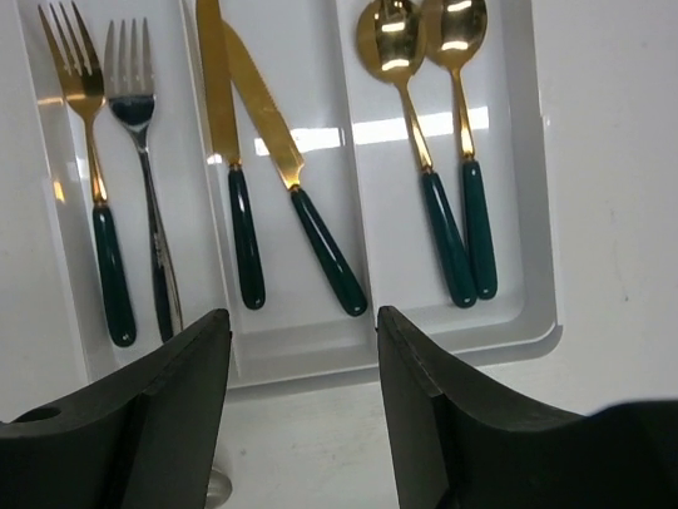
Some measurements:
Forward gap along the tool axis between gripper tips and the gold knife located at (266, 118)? Along the gripper's pointing direction, the gold knife located at (266, 118) lies ahead of the fingertips by 162mm.
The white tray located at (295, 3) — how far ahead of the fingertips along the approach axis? To be level with the white tray located at (295, 3), the gripper must still advance 210mm.
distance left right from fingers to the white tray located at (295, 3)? I need to move sideways to line up with the white tray located at (295, 3), and the move is 8mm to the left.
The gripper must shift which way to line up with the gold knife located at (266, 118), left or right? To grasp the gold knife located at (266, 118), the jaws have to slide left.
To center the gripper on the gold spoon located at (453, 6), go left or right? Aligning the TCP with the gold spoon located at (453, 6) requires a shift to the right.
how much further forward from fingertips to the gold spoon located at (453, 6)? The fingertips would come level with the gold spoon located at (453, 6) after a forward move of 197mm.
